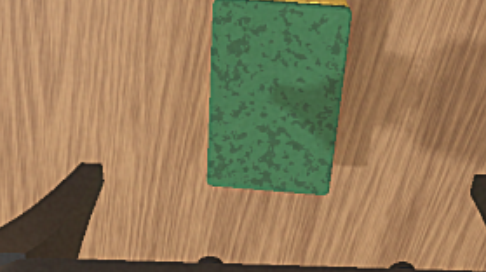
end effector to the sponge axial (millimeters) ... 76
